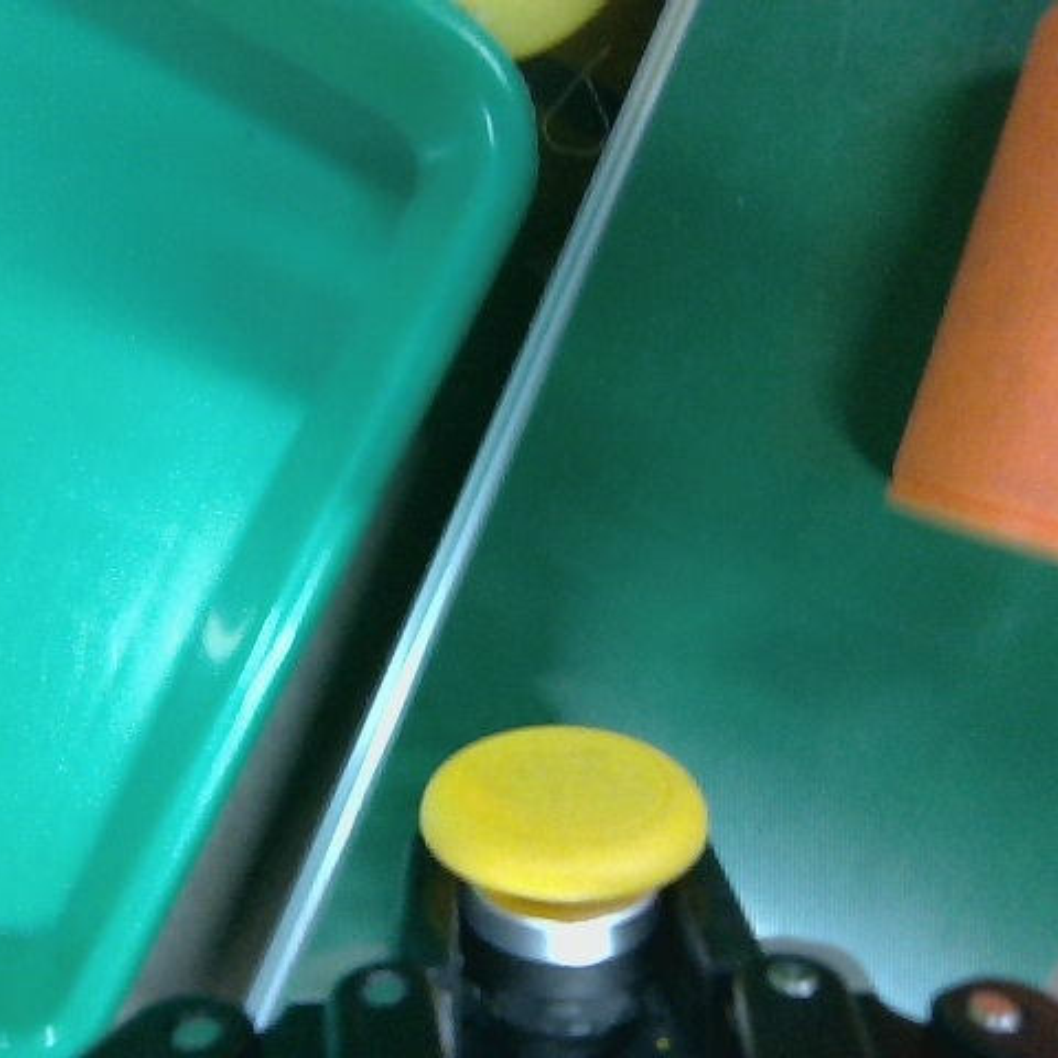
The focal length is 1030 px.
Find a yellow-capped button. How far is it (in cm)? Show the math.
Pixel: (556, 814)
Edge pixels: (421, 808), (705, 822)
Span in pixels = √((705 - 421)² + (822 - 808)²) = 284 px
True span ≈ 4.0 cm
Distance = focal length · true span / span in pixels = 1030 · 4.0 / 284 = 14.5 cm
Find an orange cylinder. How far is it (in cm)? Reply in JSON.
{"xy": [1041, 441], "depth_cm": 15.5}
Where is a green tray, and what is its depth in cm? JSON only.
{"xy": [131, 270], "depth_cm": 22.1}
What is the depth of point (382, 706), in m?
0.187
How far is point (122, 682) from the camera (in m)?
0.242
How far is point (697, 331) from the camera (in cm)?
17.7
